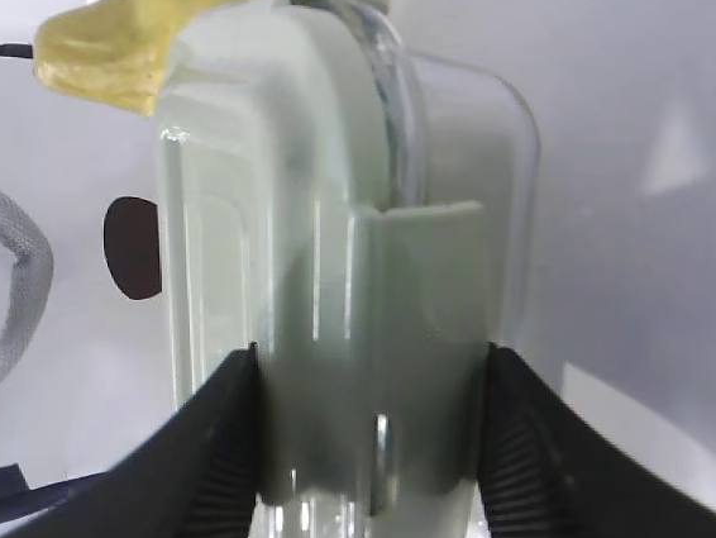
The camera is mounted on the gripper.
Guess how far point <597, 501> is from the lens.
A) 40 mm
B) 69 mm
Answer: B
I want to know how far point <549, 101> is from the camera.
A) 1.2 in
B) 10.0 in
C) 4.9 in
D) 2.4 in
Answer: C
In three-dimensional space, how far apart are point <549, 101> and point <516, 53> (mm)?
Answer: 14 mm
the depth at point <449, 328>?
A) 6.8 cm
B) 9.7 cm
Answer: B
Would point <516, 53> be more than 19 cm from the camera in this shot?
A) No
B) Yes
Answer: A
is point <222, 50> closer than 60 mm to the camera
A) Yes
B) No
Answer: B
